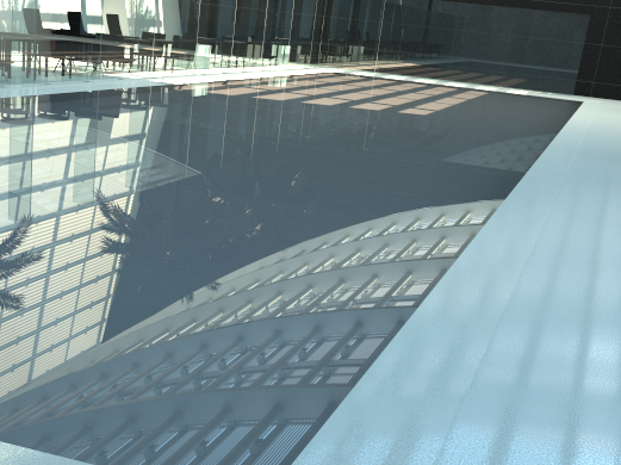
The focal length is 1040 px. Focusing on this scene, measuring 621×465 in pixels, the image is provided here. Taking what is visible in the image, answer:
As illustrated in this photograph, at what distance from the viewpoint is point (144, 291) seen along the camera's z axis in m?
6.77

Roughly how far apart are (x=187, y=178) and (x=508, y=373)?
21.1 feet

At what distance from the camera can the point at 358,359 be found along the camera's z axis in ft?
19.3

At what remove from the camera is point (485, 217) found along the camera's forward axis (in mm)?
11260

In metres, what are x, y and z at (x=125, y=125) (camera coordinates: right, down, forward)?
(-2.74, -1.56, 15.81)

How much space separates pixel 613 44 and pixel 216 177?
1191 inches

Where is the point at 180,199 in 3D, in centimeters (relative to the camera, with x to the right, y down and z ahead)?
(-126, -31, 1025)

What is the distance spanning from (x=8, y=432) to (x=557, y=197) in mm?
9941

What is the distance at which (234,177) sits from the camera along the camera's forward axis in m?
12.1

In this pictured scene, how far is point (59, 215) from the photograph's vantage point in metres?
8.86

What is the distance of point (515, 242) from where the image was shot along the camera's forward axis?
9.93 metres

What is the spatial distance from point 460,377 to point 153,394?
1754mm

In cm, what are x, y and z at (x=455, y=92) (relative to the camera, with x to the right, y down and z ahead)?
(447, -422, 3436)

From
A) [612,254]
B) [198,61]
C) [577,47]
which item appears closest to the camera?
[612,254]

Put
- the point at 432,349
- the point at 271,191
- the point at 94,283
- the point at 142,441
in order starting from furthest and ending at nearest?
1. the point at 271,191
2. the point at 94,283
3. the point at 432,349
4. the point at 142,441

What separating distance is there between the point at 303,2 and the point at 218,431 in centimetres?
3414

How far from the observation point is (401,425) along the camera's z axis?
4.89 meters

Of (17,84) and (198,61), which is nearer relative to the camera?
(17,84)

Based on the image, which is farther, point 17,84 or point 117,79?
point 117,79

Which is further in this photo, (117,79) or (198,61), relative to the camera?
(198,61)

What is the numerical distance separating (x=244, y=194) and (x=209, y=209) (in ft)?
3.51

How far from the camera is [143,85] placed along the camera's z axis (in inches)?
932

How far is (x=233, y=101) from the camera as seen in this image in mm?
21977
